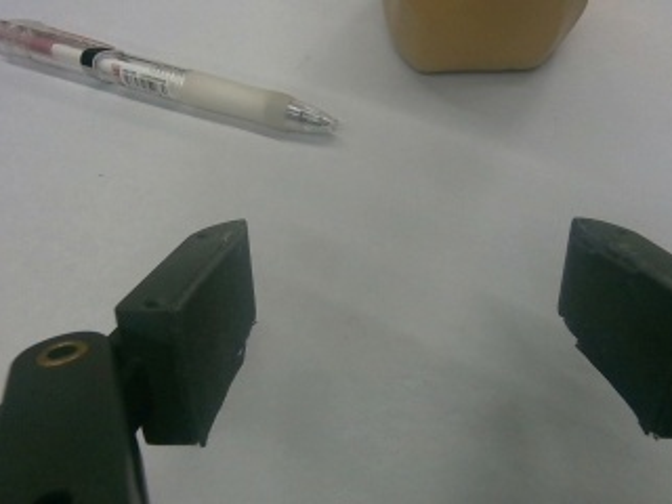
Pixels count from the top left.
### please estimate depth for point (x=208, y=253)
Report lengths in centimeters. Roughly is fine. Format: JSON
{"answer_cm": 8}

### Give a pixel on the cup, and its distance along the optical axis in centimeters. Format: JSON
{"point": [481, 32], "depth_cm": 14}

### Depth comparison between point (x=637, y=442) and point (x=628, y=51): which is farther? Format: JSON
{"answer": "point (x=628, y=51)"}

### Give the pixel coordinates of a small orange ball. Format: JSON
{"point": null}

